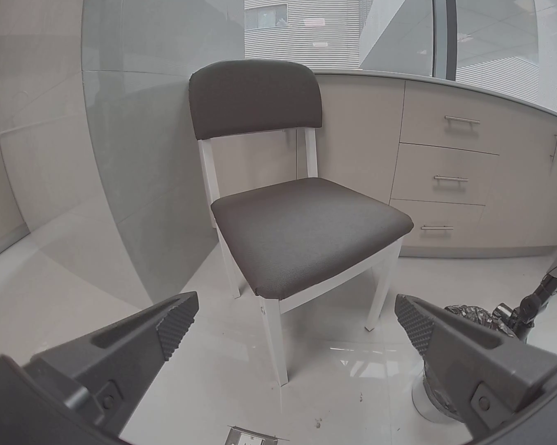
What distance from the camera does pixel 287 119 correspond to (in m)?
0.557

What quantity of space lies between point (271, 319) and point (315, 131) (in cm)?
61.8

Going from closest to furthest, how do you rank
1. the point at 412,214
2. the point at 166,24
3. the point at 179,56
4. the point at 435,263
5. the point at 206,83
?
the point at 206,83 → the point at 166,24 → the point at 179,56 → the point at 412,214 → the point at 435,263

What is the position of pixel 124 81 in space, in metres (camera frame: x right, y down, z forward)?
(-0.423, -0.361, 0.421)

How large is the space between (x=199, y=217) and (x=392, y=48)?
4.605 ft

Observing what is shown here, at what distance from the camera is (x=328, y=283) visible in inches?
14.74

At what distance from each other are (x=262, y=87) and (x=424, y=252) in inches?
39.59

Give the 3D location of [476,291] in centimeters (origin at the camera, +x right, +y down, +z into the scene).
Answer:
(84.6, 33.2, 68.9)

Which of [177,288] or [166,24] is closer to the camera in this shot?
[166,24]

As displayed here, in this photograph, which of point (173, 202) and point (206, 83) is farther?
point (173, 202)

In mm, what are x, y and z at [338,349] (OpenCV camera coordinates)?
(181, 404, 610)

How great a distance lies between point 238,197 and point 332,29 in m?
1.252

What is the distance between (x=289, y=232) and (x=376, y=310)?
42.1cm

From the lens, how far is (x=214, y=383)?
1.744 feet

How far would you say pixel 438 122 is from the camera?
0.566 m

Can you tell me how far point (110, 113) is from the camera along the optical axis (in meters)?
0.415

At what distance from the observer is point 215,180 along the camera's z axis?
0.562m

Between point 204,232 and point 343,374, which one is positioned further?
point 204,232

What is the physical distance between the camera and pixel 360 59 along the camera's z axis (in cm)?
99.6

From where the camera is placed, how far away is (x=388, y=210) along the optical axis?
0.444m

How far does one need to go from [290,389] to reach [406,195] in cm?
76.7

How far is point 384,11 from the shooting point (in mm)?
764

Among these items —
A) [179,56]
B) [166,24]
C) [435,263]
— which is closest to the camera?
[166,24]
